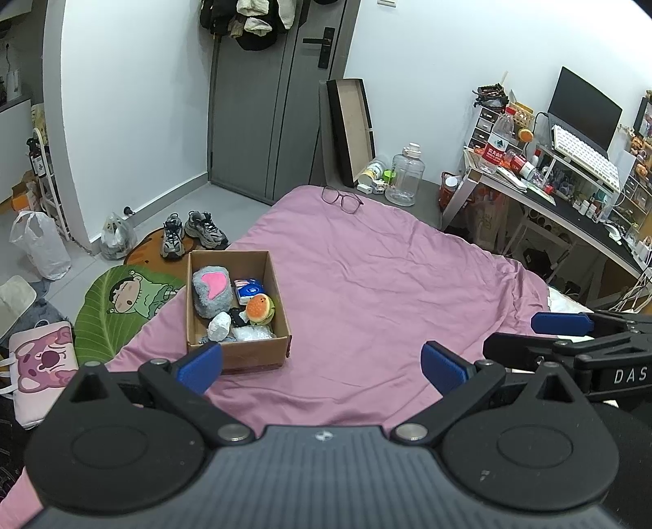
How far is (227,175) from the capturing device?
5.875 ft

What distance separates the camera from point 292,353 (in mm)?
527

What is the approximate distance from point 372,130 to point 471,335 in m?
1.069

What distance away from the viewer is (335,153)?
1.069m

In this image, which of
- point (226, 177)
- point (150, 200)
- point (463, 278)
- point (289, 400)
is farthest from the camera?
point (226, 177)

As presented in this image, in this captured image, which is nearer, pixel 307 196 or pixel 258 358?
pixel 258 358

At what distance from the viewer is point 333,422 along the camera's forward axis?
16.60 inches

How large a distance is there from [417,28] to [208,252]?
122.4cm

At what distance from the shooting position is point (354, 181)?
1134 mm

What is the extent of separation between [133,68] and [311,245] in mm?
1188

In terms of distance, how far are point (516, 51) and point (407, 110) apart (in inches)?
23.31

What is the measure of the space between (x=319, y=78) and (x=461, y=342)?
128.8cm

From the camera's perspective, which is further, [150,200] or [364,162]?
[150,200]

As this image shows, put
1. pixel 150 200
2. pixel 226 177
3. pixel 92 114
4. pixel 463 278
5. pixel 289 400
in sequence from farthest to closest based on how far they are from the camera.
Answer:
pixel 226 177, pixel 150 200, pixel 92 114, pixel 463 278, pixel 289 400

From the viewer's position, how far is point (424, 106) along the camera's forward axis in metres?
1.139

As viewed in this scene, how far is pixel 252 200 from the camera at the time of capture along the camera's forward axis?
1779 millimetres

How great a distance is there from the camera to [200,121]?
1526 millimetres

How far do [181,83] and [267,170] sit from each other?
0.719 m

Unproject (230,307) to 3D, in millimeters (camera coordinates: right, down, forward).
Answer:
(-166, 64, 521)

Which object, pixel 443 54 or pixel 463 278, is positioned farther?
pixel 443 54

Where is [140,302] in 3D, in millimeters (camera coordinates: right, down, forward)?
(-736, 126, 1061)

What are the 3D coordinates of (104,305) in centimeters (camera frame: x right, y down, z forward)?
(-89.3, 14.1, 99.8)

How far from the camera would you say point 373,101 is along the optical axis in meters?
1.217
